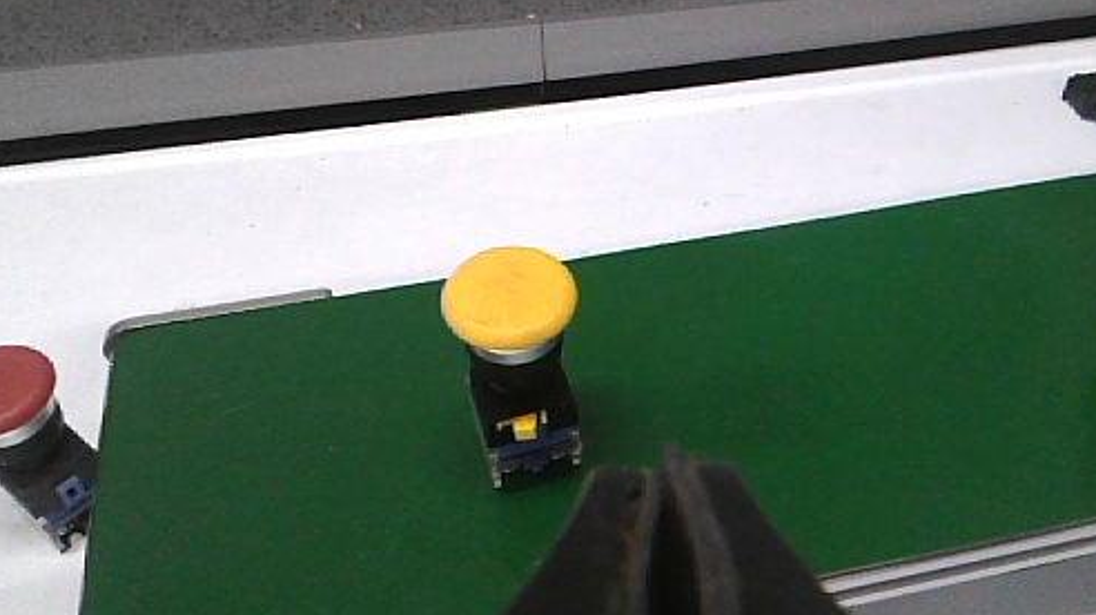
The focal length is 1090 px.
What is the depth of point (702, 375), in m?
0.379
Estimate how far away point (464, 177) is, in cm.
55.1
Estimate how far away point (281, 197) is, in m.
0.537
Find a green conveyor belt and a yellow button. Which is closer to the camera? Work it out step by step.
Green conveyor belt: pixel (916, 386), depth ≈ 37.6 cm
Yellow button: pixel (511, 297), depth ≈ 29.9 cm
Depths: 29.9 < 37.6
Answer: yellow button
